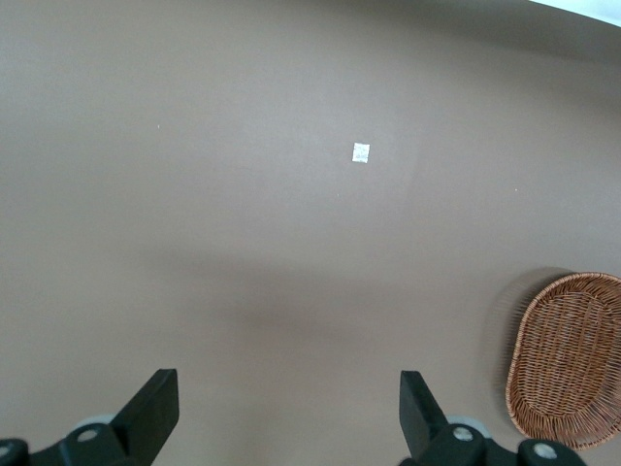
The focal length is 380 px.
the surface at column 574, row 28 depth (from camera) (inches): 22.7
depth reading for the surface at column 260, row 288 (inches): 24.0
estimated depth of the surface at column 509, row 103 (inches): 23.0
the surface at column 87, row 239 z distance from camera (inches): 23.2
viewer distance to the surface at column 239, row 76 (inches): 22.2
